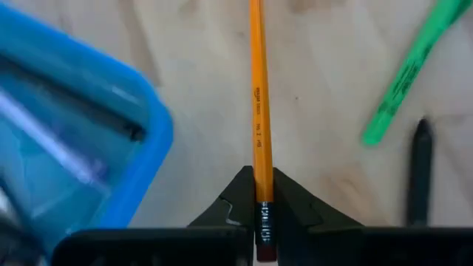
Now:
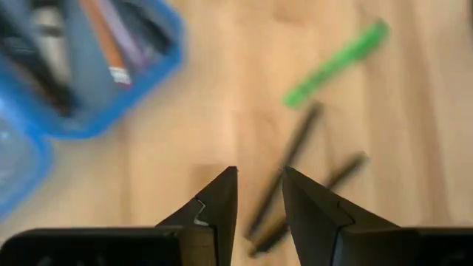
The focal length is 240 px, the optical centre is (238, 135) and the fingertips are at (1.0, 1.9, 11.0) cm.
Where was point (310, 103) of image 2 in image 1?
[405, 124]
